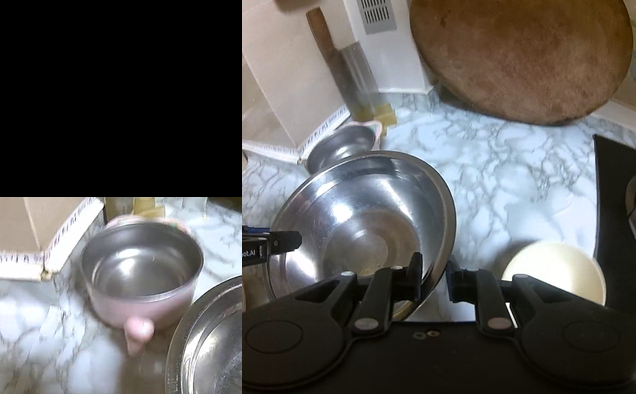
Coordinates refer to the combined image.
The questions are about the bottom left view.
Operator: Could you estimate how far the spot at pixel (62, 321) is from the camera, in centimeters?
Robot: about 33.0 cm
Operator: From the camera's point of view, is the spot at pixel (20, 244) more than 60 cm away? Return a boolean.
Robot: false
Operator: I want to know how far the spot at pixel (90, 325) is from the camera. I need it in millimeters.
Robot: about 322 mm
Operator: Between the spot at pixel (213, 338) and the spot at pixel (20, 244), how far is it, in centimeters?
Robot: about 22.8 cm
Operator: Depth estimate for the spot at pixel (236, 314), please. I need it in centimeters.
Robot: about 18.6 cm
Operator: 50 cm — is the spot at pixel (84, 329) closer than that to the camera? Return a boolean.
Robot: true
